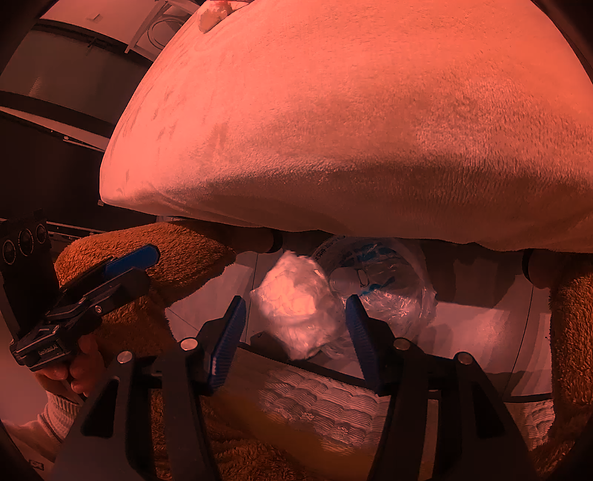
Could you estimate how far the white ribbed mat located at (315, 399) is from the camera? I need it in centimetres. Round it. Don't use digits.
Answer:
Thirty-four centimetres
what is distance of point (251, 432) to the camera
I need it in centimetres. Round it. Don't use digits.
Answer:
Twenty-three centimetres
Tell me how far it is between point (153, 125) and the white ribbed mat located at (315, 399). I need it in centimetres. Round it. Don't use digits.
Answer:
Forty-nine centimetres
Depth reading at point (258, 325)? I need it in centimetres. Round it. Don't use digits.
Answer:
Seventy-one centimetres
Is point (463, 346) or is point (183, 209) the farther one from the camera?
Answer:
Point (463, 346)
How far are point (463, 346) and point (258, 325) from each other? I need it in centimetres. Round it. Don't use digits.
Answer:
Sixty centimetres
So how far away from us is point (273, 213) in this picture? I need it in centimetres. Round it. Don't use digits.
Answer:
Twenty-one centimetres
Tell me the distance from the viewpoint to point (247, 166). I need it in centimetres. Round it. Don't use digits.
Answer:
Fourteen centimetres
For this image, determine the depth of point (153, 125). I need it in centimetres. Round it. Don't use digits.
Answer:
Twenty centimetres
